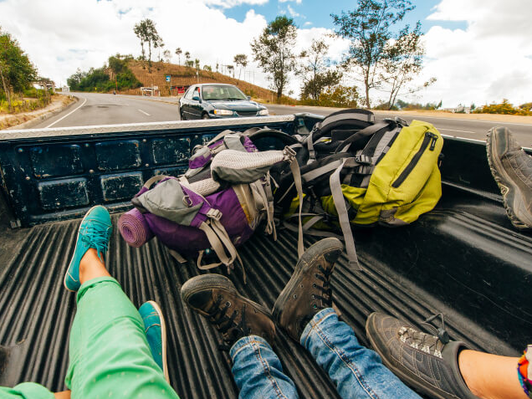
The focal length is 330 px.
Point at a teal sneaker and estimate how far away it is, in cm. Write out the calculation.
Position in the image: (88, 240)
Endpoints: (68, 289), (104, 208)
Size in the image = sqrt((104 - 68)^2 + (289 - 208)^2) = 89 px
True size ≈ 26.7 cm
Depth = focal length * true size / size in the image = 330 * 26.7 / 89 = 99.0 cm
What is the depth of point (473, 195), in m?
1.04
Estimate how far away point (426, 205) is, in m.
1.01
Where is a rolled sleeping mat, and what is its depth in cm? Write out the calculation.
Position in the image: (135, 228)
Endpoints: (125, 213), (144, 243)
Size in the image = sqrt((144 - 125)^2 + (243 - 213)^2) = 36 px
True size ≈ 10.0 cm
Depth = focal length * true size / size in the image = 330 * 10.0 / 36 = 91.7 cm
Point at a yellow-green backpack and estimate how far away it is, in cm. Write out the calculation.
Position in the image: (372, 180)
Endpoints: (287, 215), (442, 141)
Size in the image = sqrt((442 - 287)^2 + (215 - 141)^2) = 172 px
True size ≈ 50.6 cm
Depth = focal length * true size / size in the image = 330 * 50.6 / 172 = 97.1 cm
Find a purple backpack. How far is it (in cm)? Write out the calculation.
Position in the image: (210, 201)
Endpoints: (130, 242), (294, 156)
Size in the image = sqrt((294 - 130)^2 + (242 - 156)^2) = 185 px
True size ≈ 53.4 cm
Depth = focal length * true size / size in the image = 330 * 53.4 / 185 = 95.3 cm
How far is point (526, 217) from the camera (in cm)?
84.0
